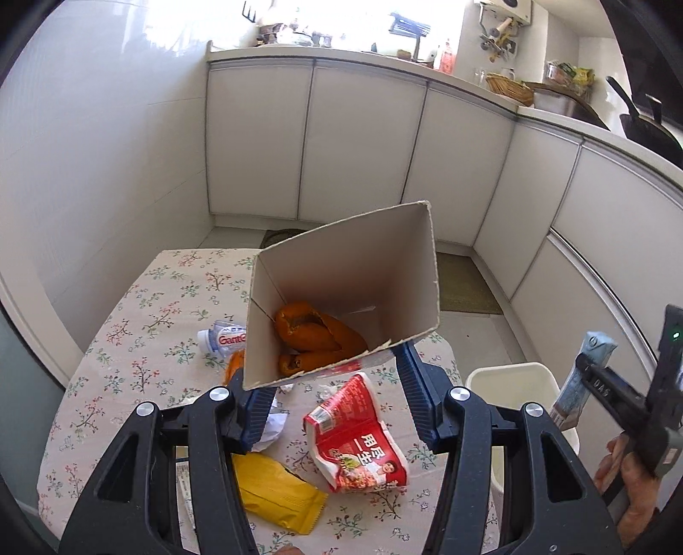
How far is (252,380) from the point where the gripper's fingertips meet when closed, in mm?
58

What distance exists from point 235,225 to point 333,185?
47.6cm

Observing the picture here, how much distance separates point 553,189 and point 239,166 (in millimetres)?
1124

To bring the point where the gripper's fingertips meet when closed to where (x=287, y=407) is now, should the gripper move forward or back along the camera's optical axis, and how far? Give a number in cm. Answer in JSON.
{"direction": "forward", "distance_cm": 16.7}

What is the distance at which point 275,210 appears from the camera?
3.386 feet

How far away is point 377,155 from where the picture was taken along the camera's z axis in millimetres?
889

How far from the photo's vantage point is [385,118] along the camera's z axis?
79.8cm

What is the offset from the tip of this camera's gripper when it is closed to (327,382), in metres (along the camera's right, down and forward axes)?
(-0.018, 0.104, 0.204)

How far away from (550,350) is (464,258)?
0.671 m

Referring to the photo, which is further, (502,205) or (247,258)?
(502,205)

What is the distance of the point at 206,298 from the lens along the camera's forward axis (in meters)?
0.406

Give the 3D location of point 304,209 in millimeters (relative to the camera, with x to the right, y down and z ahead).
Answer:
(-147, -279, 1033)

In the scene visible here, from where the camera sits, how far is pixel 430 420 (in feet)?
0.222

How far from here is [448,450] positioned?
0.060 m

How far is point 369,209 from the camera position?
1.031 m

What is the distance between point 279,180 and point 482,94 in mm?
858

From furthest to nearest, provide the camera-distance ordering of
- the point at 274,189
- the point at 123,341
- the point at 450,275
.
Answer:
1. the point at 450,275
2. the point at 274,189
3. the point at 123,341

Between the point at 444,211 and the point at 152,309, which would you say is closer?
the point at 152,309

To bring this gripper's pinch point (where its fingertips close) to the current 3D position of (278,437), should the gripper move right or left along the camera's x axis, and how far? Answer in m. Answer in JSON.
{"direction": "left", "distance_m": 0.073}

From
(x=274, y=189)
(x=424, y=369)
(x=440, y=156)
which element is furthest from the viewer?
(x=274, y=189)

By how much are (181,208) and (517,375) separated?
1064 mm

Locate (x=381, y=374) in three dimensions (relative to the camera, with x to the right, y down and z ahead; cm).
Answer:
(5.7, 13.5, 35.5)

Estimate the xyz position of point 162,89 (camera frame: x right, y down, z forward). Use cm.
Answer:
(-50.4, -53.6, 46.3)

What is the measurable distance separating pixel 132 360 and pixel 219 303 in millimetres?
180

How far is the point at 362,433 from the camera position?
0.254 m

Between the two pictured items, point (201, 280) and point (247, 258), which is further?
point (247, 258)

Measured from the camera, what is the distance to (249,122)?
0.797 m
